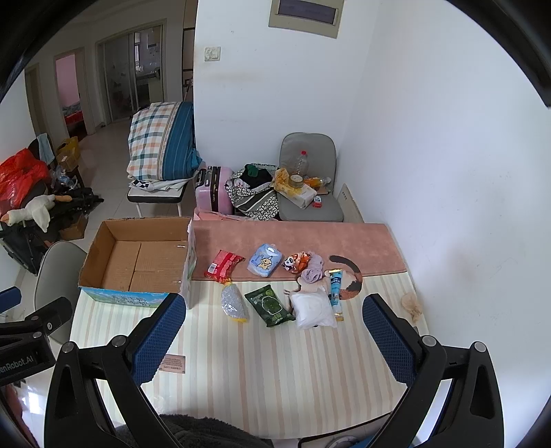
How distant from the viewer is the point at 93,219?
1.49 metres

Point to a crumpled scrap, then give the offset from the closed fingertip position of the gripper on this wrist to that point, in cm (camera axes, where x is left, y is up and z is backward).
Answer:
(411, 305), offset (-50.8, -23.2, -49.8)

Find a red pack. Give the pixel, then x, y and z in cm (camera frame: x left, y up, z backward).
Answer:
[224,263], at (15.6, -9.8, -64.5)

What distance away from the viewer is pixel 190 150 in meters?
1.24

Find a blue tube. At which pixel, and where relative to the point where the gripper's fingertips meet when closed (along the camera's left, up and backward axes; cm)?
(334, 287), offset (-19.8, -14.4, -52.5)

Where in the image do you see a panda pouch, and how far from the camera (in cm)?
(297, 262), 67.5 cm

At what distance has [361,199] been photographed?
1.13m

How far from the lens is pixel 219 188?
1232mm

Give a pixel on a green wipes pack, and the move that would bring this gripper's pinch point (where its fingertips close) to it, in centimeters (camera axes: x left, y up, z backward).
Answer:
[270, 306], offset (1.1, -17.9, -46.0)

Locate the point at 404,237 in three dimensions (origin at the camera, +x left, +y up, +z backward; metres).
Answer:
(-0.555, -0.021, -0.780)

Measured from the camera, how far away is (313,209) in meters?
1.28

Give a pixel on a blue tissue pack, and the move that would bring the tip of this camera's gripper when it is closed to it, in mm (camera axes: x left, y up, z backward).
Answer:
(264, 265), offset (30, -68, -539)

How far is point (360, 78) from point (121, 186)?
2401mm

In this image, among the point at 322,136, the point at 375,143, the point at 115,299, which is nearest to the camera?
the point at 115,299

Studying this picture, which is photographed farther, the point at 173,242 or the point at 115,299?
the point at 173,242

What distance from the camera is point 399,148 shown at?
0.77 m

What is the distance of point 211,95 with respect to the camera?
1035 mm

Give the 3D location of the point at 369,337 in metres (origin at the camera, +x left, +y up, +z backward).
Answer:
(-0.299, -0.329, -0.554)

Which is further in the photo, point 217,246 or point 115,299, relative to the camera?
point 217,246

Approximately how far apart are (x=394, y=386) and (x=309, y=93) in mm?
1460

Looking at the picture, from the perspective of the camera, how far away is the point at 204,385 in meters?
0.40

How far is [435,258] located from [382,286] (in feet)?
0.76

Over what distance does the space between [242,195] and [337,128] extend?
0.77 metres
